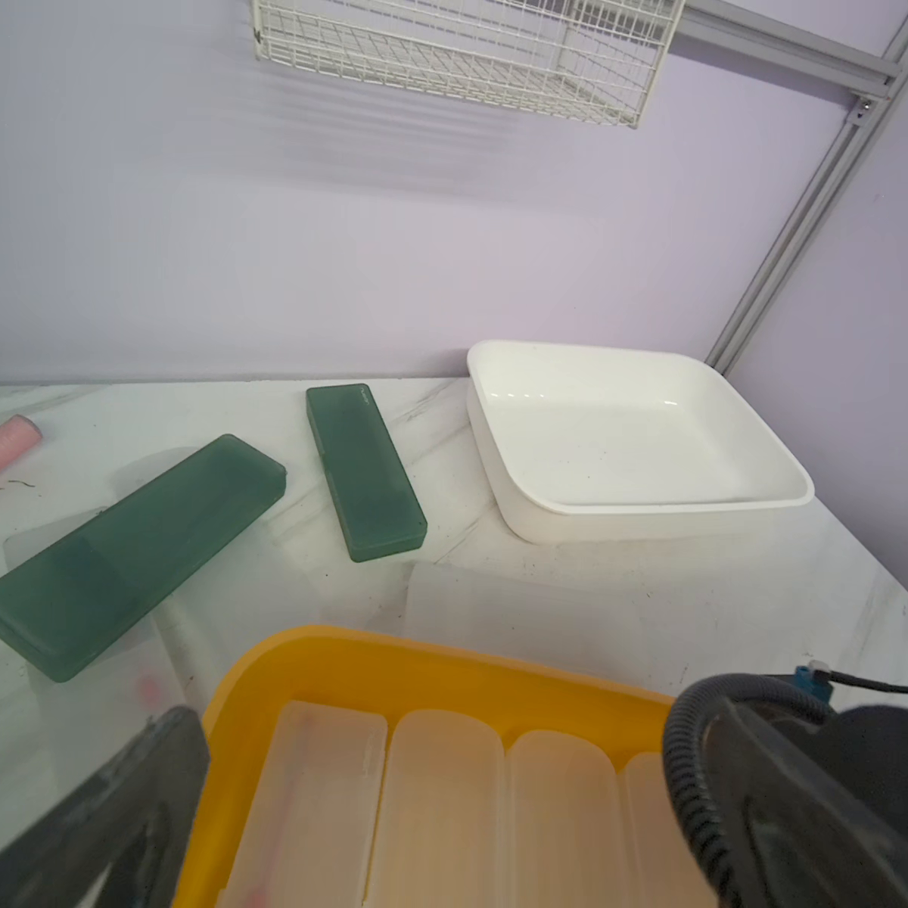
If the camera were level and pointing due south, would the empty white storage box at <638, 520> be toward the east or west?
Answer: west
Which half of the photo, left or right, would you crop off to get rid of the part of the empty white storage box at <638, 520>?
Answer: right
